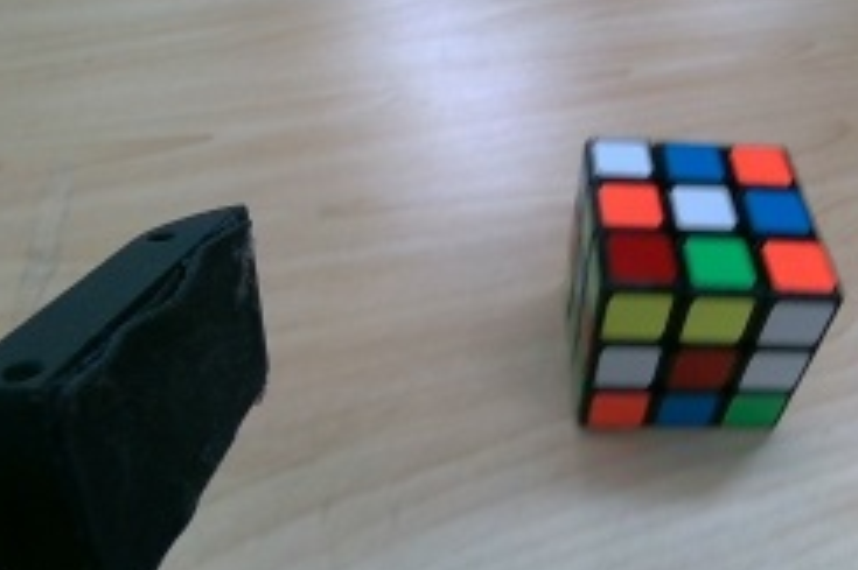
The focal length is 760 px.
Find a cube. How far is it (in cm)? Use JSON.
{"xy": [702, 295], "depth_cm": 16.9}
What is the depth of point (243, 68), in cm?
32.1
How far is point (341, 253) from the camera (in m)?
0.248
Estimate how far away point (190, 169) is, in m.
0.272
